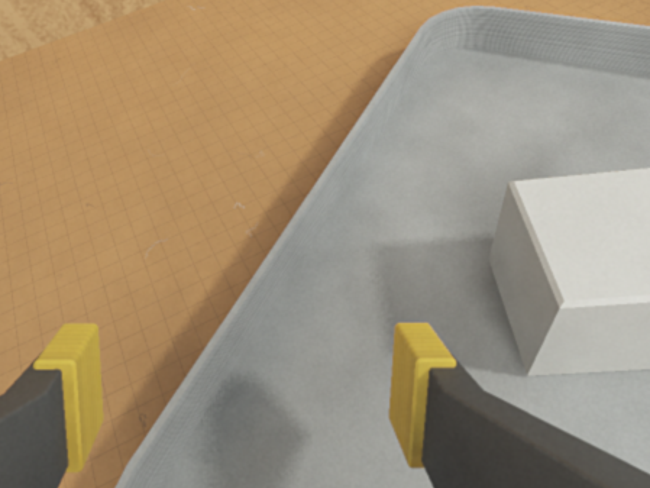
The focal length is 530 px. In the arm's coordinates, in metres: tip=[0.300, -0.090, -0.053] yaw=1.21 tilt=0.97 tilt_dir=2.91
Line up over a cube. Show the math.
Cube: at (588, 271)
Going straight down, the gripper lands at: (277, 440)
Error right in the image ≈ 0.080 m
Error up in the image ≈ 0.020 m
Image right, in the arm's axes = (cos(yaw), sin(yaw)) = (cos(1.21), sin(1.21)) = (0.353, 0.936)
Image up, in the arm's axes = (-sin(yaw), cos(yaw)) = (-0.936, 0.353)
Move = error right * image right + error up * image up = 0.080 * (0.353, 0.936) + 0.020 * (-0.936, 0.353) = (0.010, 0.082) m
New position = tip + move = (0.300, -0.090) + (0.010, 0.082) = (0.310, -0.008) m
Length of the move = sqrt(0.010^2 + 0.082^2) = 0.083 m
Lined up to begin with (within 0.02 m)? 0.083 >= 0.02, so no
